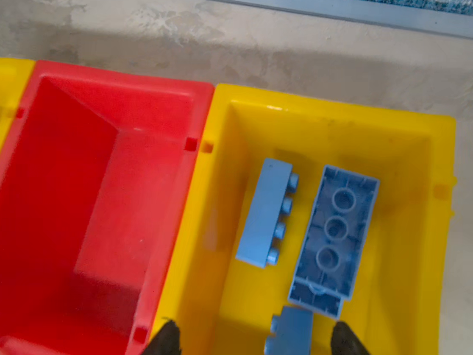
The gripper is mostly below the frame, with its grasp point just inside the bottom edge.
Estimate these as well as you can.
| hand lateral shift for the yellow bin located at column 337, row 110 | right: 4.0 centimetres |
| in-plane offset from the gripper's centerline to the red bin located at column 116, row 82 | left: 8.3 centimetres and up: 6.3 centimetres |
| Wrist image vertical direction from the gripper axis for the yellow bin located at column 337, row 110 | up |
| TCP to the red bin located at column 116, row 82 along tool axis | 11.2 centimetres |
